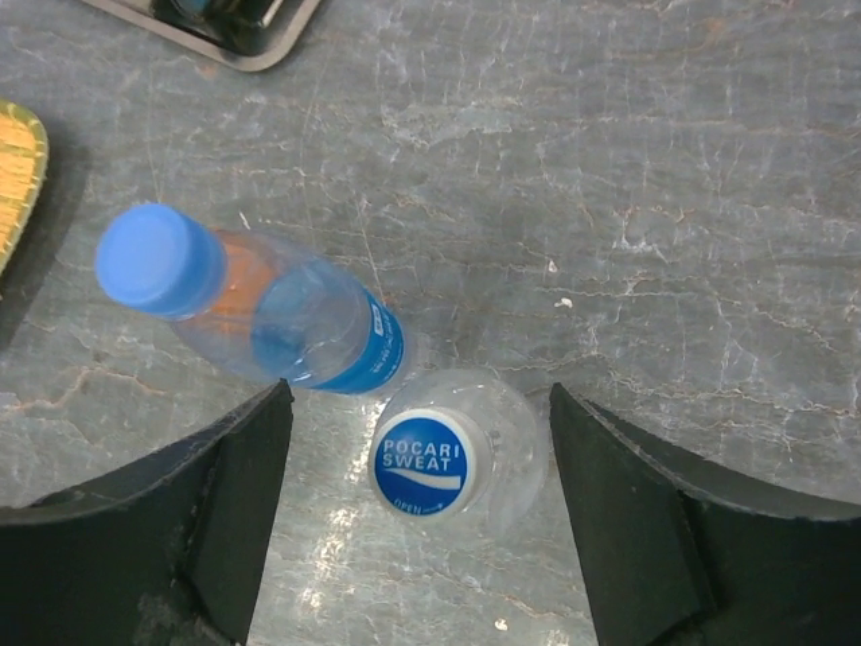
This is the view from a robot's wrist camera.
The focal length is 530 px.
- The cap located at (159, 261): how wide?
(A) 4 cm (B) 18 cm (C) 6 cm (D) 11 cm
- (A)
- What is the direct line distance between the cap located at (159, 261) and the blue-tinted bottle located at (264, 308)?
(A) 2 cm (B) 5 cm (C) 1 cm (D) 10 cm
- (B)
